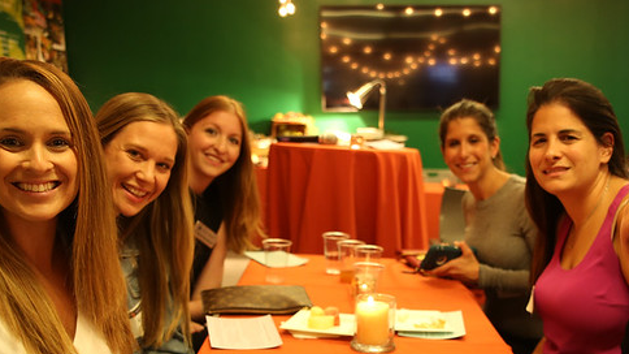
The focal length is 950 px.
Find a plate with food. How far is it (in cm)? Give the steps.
Location: (320, 323)
Endpoints: (281, 323), (355, 323)
Size in pixels = 355 - 281 = 74 px
Actual size ≈ 12.8 cm
Depth = focal length · actual size / size in pixels = 950 · 12.8 / 74 = 164.3 cm
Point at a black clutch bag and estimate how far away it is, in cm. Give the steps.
Location: (255, 299)
Endpoints: (202, 301), (308, 298)
Size in pixels = √((308 - 202)² + (301 - 298)²) = 106 px
Actual size ≈ 20.0 cm
Depth = focal length · actual size / size in pixels = 950 · 20.0 / 106 = 179.2 cm
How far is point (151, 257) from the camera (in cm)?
173.9
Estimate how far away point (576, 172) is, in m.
1.69
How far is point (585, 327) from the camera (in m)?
1.61
